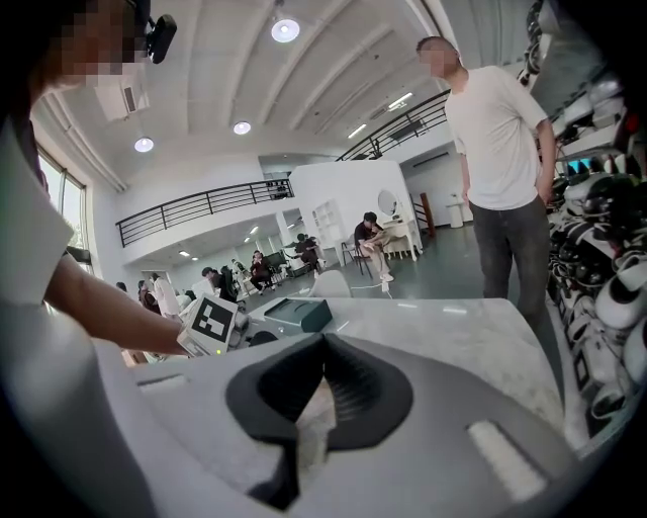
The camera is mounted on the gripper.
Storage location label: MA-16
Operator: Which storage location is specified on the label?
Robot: MA-16
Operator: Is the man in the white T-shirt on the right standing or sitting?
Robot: The man on the right is standing.
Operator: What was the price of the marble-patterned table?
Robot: Cannot be determined from the photo
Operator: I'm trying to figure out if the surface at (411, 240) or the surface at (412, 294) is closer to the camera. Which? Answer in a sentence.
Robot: Of the surface at (411, 240) and the surface at (412, 294), nearest the camera position is the surface at (412, 294).
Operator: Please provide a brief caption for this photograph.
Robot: Gripper view of a bright, busy indoor workspace
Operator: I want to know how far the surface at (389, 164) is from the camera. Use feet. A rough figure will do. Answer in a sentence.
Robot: The distance from the camera to the surface at (389, 164) comes out to 10 ft.
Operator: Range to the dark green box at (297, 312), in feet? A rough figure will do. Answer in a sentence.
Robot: In this image, the depth of the dark green box at (297, 312) is roughly 2 ft.
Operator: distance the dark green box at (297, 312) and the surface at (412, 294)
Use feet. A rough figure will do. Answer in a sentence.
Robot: The real-world distance between the dark green box at (297, 312) and the surface at (412, 294) is approximately 6 ft.
